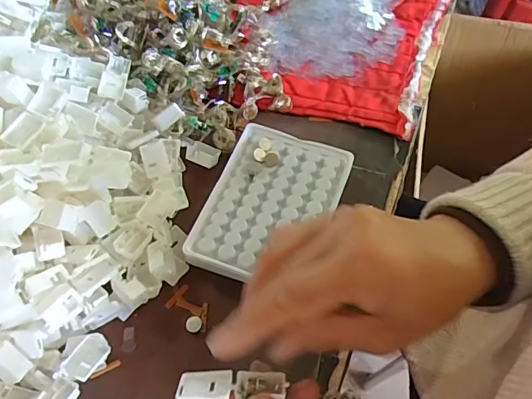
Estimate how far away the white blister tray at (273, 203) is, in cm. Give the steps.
Opposite edges: (304, 139), (229, 278)
Real size ~ 12.4 cm
Size in pixels = sqrt((304 - 229)**2 + (278 - 139)**2) = 158 px
Focal length ~ 470 px
Distance from the camera = focal length * real size / size in pixels = 470 * 12.4 / 158 = 36.9 cm
